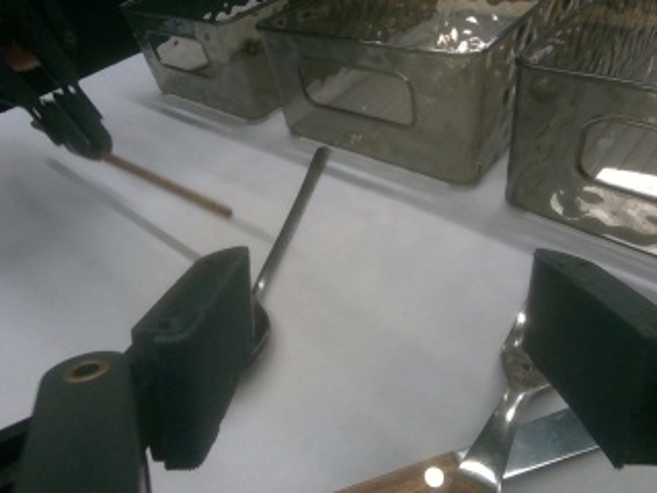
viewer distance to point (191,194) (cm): 29
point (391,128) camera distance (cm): 26
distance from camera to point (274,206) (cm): 27
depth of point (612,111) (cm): 16
